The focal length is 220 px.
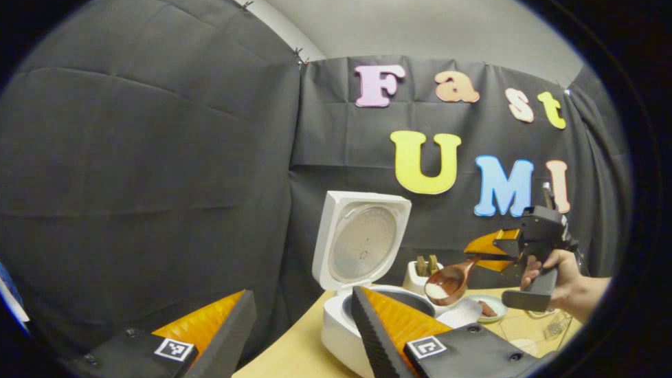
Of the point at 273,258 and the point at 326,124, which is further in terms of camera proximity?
the point at 326,124

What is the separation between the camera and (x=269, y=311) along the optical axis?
3.061 feet

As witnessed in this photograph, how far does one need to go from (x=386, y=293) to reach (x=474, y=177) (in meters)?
0.767

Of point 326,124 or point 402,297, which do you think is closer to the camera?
point 402,297

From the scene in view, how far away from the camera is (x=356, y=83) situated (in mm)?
1177

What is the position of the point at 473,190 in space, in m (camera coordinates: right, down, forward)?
(0.672, -0.003, 0.918)

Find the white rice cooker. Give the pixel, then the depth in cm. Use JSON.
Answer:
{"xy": [340, 337], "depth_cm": 36.3}

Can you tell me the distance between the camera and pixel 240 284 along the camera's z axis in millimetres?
783

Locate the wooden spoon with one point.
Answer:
(446, 282)

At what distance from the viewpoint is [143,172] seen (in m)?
0.429

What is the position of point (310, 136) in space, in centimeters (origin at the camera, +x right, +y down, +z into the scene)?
(-13.6, -33.2, 118.1)

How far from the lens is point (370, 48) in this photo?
248.4 cm

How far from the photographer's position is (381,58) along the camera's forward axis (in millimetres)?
1165

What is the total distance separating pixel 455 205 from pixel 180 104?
47.59 inches

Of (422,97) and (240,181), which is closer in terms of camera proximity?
(240,181)

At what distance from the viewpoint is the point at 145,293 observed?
15.23 inches

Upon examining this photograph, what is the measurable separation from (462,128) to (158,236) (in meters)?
1.371

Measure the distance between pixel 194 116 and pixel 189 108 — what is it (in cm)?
3.7

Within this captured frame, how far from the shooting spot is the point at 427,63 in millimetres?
1064
